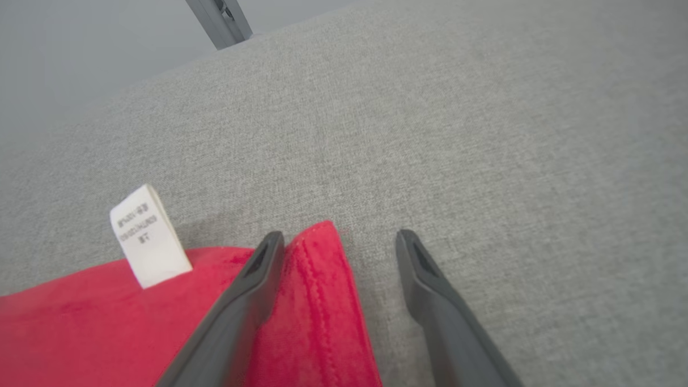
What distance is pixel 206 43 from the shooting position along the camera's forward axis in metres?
0.454

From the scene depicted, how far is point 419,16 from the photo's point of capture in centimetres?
18.3

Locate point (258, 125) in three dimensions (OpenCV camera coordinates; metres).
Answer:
(-0.048, -0.038, 0.154)

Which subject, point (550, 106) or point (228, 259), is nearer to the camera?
point (228, 259)

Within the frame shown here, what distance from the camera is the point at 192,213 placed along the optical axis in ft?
0.428

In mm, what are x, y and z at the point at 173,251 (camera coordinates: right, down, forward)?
(-59, 20, 94)

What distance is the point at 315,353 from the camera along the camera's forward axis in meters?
0.080

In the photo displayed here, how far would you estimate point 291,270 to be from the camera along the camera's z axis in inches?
3.74

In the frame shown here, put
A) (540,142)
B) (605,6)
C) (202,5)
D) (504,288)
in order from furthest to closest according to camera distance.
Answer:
(202,5) > (605,6) > (540,142) > (504,288)

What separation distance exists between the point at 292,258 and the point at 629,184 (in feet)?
0.408

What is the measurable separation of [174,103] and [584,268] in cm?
23.4

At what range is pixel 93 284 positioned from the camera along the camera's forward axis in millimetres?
106

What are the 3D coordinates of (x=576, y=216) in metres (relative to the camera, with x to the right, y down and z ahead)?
(0.081, 0.008, 0.097)

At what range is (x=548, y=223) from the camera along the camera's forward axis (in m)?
0.098

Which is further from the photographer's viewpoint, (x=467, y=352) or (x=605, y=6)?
(x=605, y=6)

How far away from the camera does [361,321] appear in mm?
84

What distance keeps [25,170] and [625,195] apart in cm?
34.6

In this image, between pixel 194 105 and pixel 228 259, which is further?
pixel 194 105

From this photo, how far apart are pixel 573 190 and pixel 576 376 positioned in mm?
61

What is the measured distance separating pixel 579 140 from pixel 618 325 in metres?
0.069

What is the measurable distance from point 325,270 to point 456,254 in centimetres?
4.6

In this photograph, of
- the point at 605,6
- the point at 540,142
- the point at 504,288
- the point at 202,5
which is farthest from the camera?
the point at 202,5

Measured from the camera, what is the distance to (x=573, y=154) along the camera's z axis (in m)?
0.109
